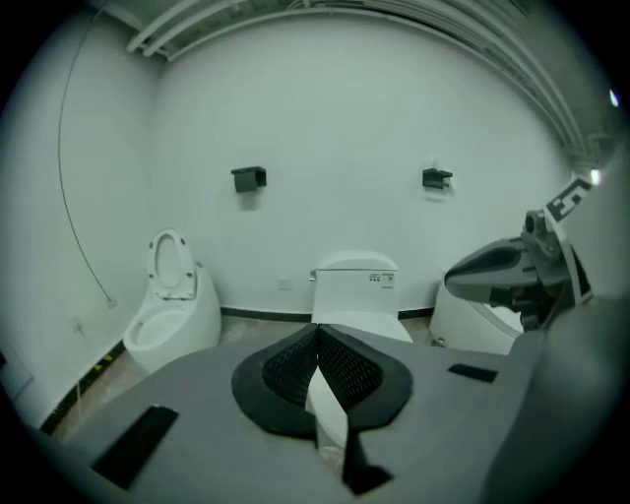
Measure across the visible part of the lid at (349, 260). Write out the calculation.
True size: about 32.5 cm
Edge pixels: (321, 260), (392, 260)
Size in pixels = 392 - 321 = 71 px
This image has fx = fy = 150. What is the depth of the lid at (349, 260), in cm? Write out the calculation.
Depth = focal length * true size / size in pixels = 150 * 32.5 / 71 = 68.7 cm
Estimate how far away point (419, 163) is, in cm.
74.7
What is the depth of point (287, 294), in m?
1.061
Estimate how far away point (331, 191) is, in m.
0.831
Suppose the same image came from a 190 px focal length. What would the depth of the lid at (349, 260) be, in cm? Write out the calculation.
Depth = focal length * true size / size in pixels = 190 * 32.5 / 71 = 87.0 cm
